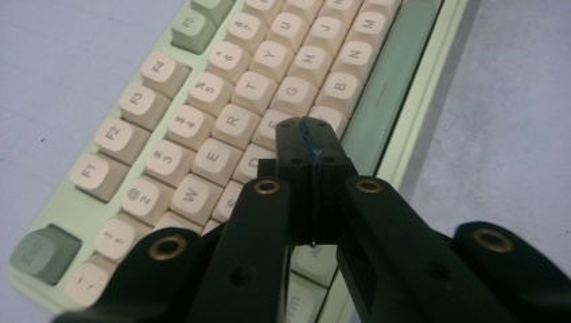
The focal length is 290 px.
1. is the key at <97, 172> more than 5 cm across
No.
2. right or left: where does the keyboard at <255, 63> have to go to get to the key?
Left.
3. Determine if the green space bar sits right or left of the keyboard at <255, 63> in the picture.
Right.
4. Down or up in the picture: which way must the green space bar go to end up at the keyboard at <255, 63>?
Up.
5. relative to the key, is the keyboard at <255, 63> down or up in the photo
Up.
